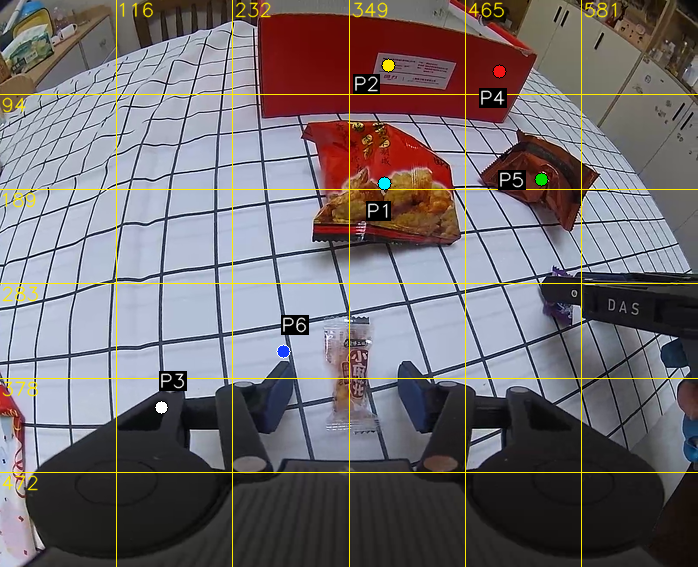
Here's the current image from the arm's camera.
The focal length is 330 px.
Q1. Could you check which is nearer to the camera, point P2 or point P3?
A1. Point P3 is nearer.

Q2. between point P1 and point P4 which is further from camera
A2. point P4

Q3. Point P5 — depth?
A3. The camera is 22.5 cm from point P5.

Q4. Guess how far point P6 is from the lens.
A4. Close to 17.8 cm.

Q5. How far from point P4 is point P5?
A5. About 13.3 cm, straight-line.

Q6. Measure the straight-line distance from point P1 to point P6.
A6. Approximately 10.9 cm.

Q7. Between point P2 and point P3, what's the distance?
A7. Straight line: 29.8 cm.

